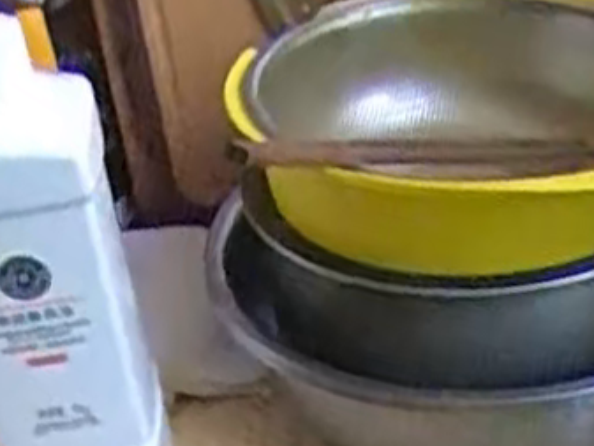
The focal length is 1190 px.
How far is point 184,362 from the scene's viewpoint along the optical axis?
0.689 meters

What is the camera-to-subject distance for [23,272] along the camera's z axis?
51.0 centimetres

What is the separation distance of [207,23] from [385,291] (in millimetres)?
252

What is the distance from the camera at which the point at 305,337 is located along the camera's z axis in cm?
57.0

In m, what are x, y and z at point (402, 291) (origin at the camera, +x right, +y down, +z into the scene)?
(0.046, 0.030, 0.517)

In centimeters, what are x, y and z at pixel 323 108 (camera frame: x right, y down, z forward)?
(1.6, -6.8, 72.4)

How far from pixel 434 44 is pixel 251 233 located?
0.140 m

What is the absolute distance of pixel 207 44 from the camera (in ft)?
2.300

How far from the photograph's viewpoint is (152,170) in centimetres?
74.7

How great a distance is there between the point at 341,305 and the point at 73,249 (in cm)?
12.4

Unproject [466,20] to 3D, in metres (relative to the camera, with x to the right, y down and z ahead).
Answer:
(0.089, -0.106, 0.631)

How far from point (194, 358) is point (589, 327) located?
25.0 cm

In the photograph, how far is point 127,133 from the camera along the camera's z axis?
2.453 ft

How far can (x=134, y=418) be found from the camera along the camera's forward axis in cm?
56.8

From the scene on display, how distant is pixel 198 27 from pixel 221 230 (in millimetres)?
156

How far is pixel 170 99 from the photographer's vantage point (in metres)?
0.727

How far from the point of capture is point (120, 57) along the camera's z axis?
2.403ft
